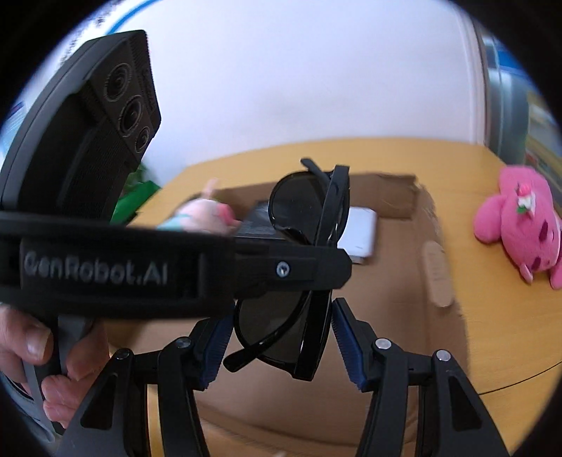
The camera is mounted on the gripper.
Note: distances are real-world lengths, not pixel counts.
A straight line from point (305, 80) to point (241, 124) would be 0.32m long.
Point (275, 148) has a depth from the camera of 0.82m.
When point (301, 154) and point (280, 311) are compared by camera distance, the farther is point (301, 154).
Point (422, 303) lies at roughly 0.23m from the camera.
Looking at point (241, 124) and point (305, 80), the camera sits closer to point (305, 80).
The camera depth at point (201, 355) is 0.07m.
